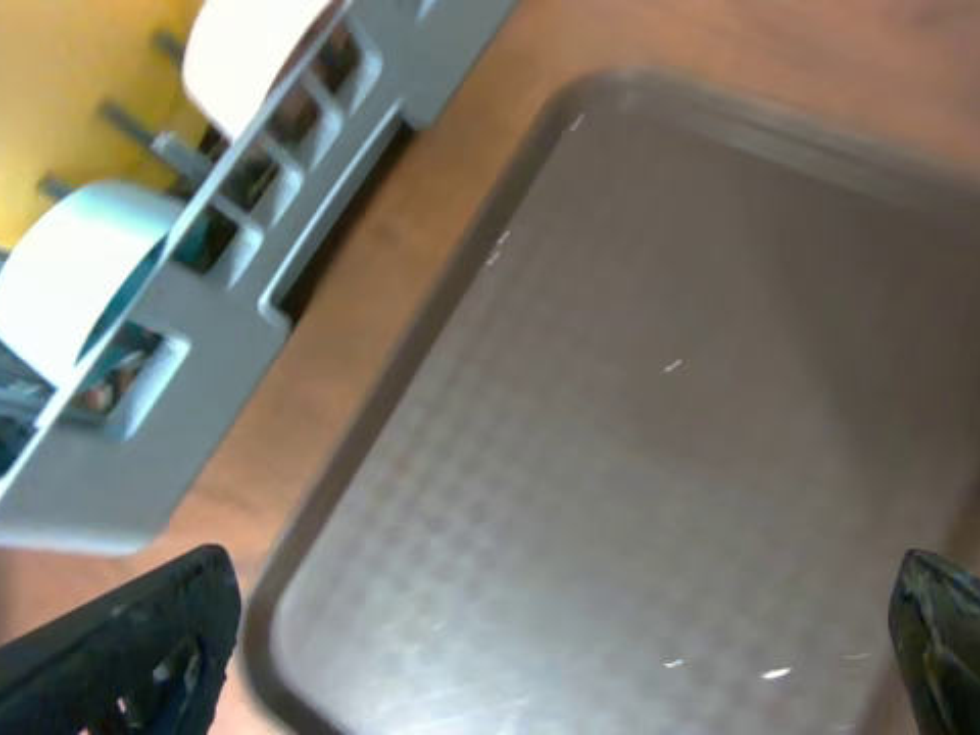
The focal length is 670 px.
Q1. distance gripper fingertips→the tray located at [709, 397]? Roughly is fine. Tell me briefly.
A1. Roughly 256 millimeters.

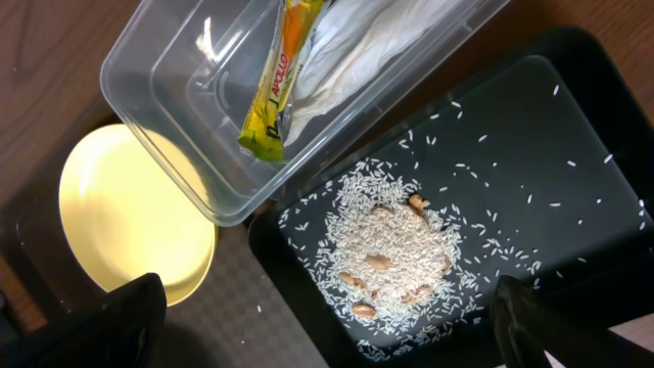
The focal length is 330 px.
Q2. distance gripper fingertips→the tray located at [548, 128]? Roughly is fine. Tell me briefly.
A2. Roughly 223 millimeters.

